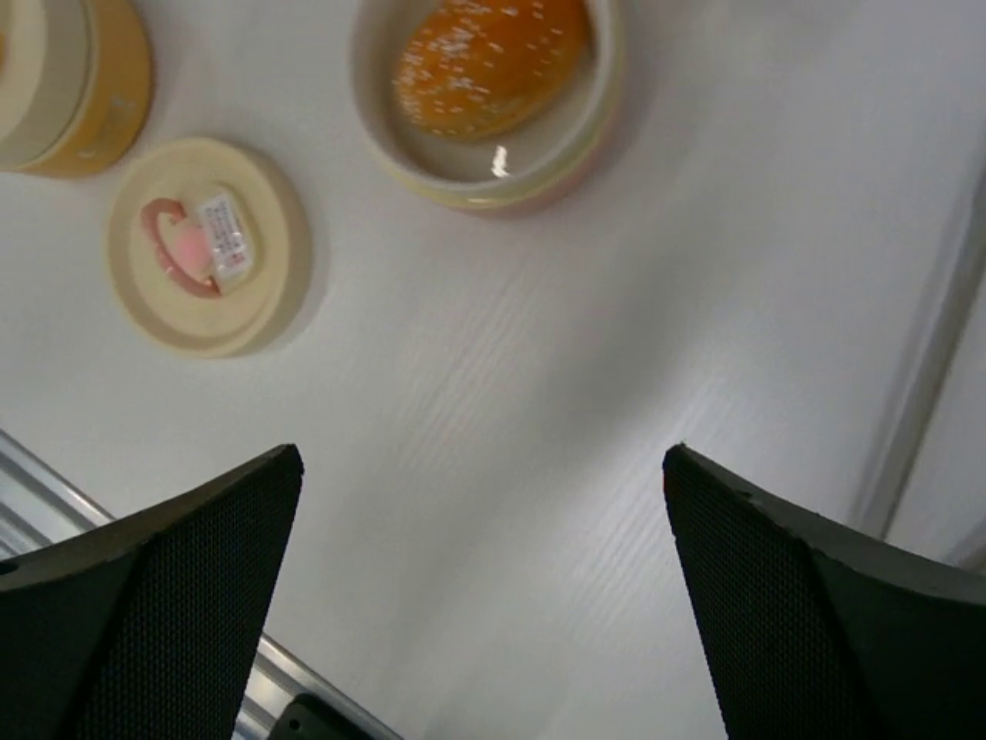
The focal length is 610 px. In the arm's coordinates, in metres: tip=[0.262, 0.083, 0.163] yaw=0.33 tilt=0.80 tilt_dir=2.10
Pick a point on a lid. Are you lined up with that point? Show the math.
Lid: at (207, 235)
Going straight down, the gripper lands at: (544, 388)
Gap right in the picture ≈ -0.173 m
Gap up in the picture ≈ 0.076 m
Picture right, in the arm's axes = (cos(yaw), sin(yaw)) = (cos(0.33), sin(0.33)) = (0.946, 0.324)
Picture up, in the arm's axes = (-sin(yaw), cos(yaw)) = (-0.324, 0.946)
Move = gap right * picture right + gap up * picture up = -0.173 * (0.946, 0.324) + 0.076 * (-0.324, 0.946) = (-0.188, 0.016) m
Target = tip + move = (0.262, 0.083) + (-0.188, 0.016) = (0.074, 0.099) m
Distance to move = sqrt((-0.188)^2 + 0.016^2) = 0.189 m
Lined up (within 0.02 m)? 0.189 >= 0.02, so no
